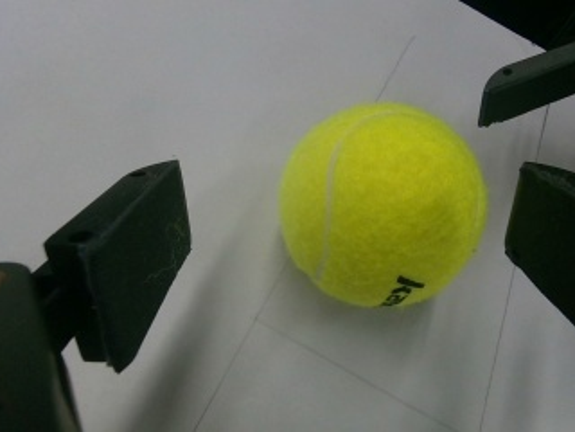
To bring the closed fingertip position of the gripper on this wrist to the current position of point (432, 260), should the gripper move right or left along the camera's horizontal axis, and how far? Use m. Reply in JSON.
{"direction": "right", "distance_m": 0.024}

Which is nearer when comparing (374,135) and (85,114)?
(374,135)

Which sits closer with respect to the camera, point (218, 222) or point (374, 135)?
point (374, 135)

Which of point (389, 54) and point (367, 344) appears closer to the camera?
point (367, 344)

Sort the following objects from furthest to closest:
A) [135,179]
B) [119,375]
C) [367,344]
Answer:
[367,344] → [119,375] → [135,179]

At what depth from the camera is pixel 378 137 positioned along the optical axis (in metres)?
0.10

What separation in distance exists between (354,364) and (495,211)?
10.6 centimetres

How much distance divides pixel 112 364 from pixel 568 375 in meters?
0.18

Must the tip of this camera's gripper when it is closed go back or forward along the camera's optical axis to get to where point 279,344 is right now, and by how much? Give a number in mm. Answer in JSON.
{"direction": "forward", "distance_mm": 30}

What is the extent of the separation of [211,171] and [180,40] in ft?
0.23

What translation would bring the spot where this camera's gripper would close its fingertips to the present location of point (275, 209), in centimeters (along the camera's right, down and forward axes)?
(-1.9, 0.2, 5.2)

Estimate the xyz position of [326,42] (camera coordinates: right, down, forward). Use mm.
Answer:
(21, -93, 208)

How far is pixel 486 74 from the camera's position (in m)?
0.23

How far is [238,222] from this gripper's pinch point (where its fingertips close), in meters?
0.06

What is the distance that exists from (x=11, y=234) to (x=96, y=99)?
0.06 meters

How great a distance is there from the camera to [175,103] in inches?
6.70

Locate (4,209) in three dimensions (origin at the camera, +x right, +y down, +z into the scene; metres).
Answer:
(-0.093, -0.002, 0.137)

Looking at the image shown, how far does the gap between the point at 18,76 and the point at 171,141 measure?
0.06 metres

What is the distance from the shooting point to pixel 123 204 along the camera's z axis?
0.264 feet

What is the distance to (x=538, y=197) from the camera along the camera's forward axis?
79 mm

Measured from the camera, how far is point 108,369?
0.12 m

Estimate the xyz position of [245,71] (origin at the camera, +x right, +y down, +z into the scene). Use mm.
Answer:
(-19, -69, 187)

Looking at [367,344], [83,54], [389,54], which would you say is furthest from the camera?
[389,54]

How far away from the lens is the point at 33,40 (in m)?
0.17

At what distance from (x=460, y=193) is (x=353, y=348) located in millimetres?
71

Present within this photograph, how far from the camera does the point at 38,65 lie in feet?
0.54

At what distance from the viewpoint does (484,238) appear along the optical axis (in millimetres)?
176
